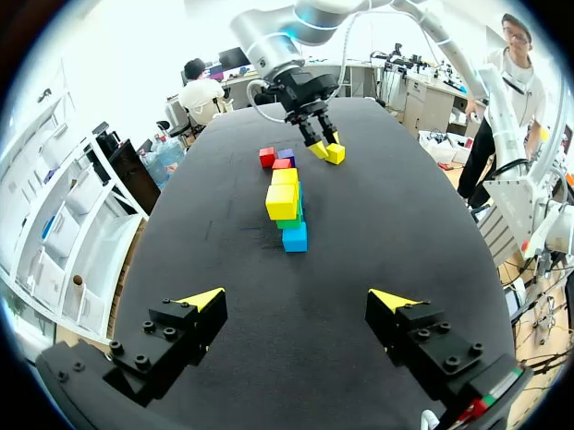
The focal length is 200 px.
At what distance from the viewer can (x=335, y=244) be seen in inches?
10.49

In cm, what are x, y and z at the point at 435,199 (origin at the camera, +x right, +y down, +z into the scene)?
(28.0, -3.1, 28.9)

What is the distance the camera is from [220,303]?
96 mm

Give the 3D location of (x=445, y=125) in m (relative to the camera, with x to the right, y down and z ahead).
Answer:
(1.656, -0.982, 1.386)

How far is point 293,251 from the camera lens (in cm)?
26.7

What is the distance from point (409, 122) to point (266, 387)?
7.762ft

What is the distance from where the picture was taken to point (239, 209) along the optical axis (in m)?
0.337

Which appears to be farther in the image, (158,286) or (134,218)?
(134,218)

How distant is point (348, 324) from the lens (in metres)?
0.192

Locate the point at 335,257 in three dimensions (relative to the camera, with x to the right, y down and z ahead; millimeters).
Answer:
(66, 58, 253)

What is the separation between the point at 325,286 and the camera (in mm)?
228

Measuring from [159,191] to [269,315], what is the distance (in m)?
1.998

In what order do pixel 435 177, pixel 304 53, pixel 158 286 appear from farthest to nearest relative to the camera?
pixel 304 53, pixel 435 177, pixel 158 286

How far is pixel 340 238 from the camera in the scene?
271 millimetres

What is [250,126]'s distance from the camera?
0.578m

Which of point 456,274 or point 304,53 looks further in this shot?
point 304,53

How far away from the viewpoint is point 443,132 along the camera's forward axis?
1.454 metres

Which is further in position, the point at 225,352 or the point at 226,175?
the point at 226,175

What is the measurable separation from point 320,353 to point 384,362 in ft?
0.255

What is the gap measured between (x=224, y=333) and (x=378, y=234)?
0.835ft

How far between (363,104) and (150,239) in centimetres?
79.3

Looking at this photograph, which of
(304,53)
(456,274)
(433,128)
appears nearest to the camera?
(456,274)

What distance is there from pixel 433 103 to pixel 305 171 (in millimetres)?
1917
